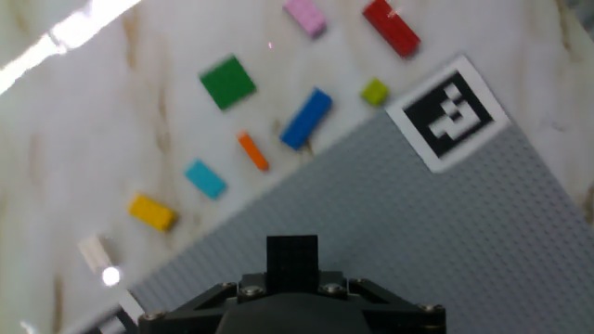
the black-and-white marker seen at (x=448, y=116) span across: 71 mm
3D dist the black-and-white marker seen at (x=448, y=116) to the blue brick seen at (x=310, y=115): 105 mm
